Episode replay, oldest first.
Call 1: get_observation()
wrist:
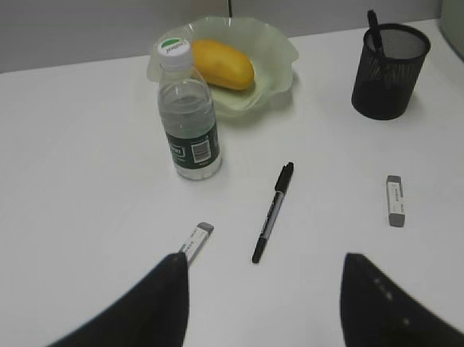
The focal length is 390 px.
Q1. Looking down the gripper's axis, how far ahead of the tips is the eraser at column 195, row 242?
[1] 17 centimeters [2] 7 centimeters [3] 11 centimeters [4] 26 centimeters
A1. 4

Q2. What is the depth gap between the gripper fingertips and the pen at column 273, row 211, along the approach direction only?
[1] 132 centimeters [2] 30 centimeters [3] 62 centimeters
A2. 2

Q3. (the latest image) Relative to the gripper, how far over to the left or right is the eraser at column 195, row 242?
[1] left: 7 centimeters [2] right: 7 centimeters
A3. 1

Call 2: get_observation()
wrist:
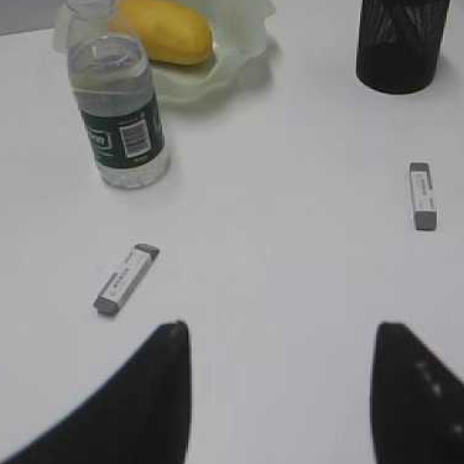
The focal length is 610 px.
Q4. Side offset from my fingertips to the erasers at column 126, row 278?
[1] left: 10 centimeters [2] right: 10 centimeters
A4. 1

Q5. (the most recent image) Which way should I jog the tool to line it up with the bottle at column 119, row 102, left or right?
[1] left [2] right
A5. 1

